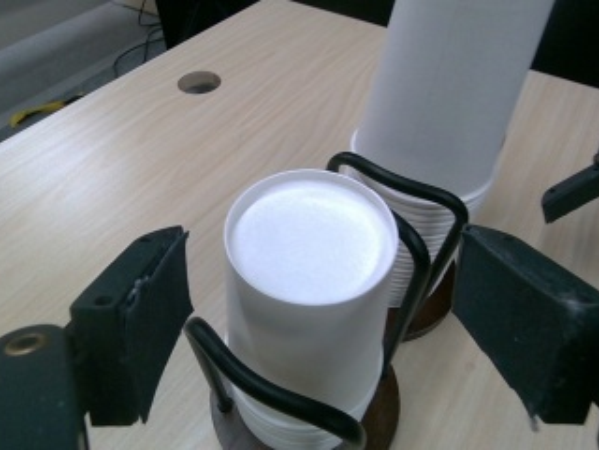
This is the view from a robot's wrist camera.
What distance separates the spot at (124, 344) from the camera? Approx. 6.8cm
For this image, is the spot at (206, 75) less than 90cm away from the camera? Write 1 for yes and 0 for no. 1
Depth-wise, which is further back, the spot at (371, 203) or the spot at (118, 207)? The spot at (118, 207)
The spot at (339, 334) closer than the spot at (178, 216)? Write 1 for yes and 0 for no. 1
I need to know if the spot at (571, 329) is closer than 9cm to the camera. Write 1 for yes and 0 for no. 1
